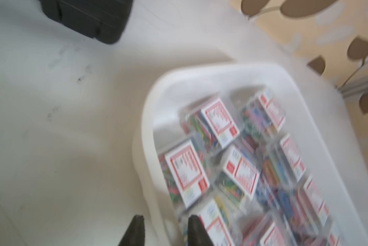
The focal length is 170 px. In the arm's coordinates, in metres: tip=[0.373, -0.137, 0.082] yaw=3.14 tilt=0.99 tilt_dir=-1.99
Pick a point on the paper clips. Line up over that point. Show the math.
Paper clips: at (187, 174)
Where the gripper would land: (167, 224)
Offset right in the image: about 0.032 m
Offset up in the image: about 0.031 m
Image right, in the arm's axes = (cos(yaw), sin(yaw)) = (cos(3.14), sin(3.14)) = (-1.000, 0.002)
Image up, in the arm's axes = (-sin(yaw), cos(yaw)) = (-0.002, -1.000)
Move = offset right * image right + offset up * image up = 0.032 * (-1.000, 0.002) + 0.031 * (-0.002, -1.000) = (-0.032, -0.031) m
Goal = tip + move = (0.373, -0.137) + (-0.032, -0.031) = (0.341, -0.168) m
Distance to move = sqrt((-0.032)^2 + (-0.031)^2) = 0.045 m
Lined up before moving (within 0.02 m)? 0.045 >= 0.02, so no
